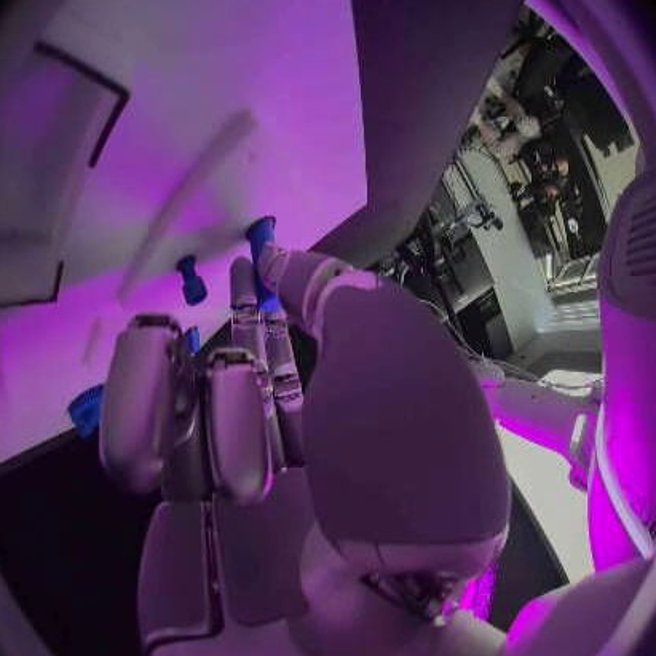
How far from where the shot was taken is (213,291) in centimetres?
15.8

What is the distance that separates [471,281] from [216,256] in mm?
1602

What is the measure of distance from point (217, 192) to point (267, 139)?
0.029m

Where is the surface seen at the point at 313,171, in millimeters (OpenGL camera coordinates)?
(-8, 78, -121)

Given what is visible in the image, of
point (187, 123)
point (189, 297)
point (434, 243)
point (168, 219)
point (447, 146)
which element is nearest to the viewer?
point (187, 123)

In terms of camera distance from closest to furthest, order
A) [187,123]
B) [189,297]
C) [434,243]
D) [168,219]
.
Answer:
[187,123]
[168,219]
[189,297]
[434,243]

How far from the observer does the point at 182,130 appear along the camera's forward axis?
52 mm

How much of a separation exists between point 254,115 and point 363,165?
104 millimetres

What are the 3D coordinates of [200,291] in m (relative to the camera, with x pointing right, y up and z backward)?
(-0.070, 0.017, -0.104)

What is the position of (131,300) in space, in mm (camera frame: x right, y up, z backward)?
(-115, 14, -94)

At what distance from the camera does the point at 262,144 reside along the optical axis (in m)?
0.081

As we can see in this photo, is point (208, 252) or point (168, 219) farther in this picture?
point (208, 252)

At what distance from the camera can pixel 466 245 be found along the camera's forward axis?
1.286 m

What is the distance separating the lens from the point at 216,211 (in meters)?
0.092

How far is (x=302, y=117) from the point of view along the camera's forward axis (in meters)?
0.081

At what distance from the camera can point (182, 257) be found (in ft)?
0.329

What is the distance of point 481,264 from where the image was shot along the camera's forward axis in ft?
4.208

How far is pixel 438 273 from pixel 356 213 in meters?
0.462

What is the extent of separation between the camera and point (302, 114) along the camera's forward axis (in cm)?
8.0

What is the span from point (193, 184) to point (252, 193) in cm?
3.5

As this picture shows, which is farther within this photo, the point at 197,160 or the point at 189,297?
the point at 189,297

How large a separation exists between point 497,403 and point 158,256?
52.9cm

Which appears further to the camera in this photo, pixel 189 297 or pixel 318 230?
pixel 318 230
